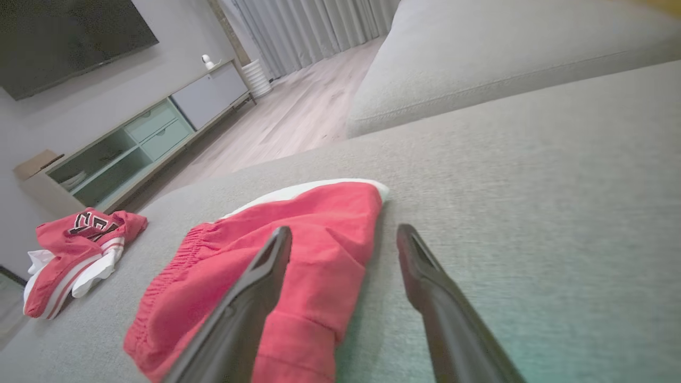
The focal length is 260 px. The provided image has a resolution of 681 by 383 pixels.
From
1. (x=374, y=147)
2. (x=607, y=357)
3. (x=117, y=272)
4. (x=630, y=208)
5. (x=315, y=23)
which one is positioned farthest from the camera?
(x=315, y=23)

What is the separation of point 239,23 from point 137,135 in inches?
92.06

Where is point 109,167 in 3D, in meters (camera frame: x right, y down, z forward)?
(-1.492, -0.291, 1.651)

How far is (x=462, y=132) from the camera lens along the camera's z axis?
247mm

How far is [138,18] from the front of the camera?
2.087 m

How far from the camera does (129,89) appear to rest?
6.759ft

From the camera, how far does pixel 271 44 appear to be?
11.393 feet

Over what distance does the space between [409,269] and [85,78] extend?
8.928 feet

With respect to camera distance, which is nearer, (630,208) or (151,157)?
(630,208)

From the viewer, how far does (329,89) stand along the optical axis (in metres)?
2.139

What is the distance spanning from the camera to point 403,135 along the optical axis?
29.5 centimetres

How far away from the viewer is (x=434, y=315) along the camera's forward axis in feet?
0.233

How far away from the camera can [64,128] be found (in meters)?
1.675

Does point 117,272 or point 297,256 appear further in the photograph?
point 117,272

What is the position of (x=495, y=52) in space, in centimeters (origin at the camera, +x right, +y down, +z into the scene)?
(25.8, -26.8, 42.7)

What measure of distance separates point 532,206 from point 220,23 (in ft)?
11.978

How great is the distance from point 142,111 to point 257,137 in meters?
0.800

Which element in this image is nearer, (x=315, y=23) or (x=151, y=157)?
(x=151, y=157)

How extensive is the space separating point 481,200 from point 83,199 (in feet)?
7.334

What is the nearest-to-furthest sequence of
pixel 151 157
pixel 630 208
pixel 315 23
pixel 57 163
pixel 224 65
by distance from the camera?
pixel 630 208, pixel 57 163, pixel 151 157, pixel 224 65, pixel 315 23

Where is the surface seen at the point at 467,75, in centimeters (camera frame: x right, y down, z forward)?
(20.9, -22.6, 42.7)

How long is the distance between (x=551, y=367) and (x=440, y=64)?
0.513 meters

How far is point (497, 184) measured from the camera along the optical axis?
0.176 meters
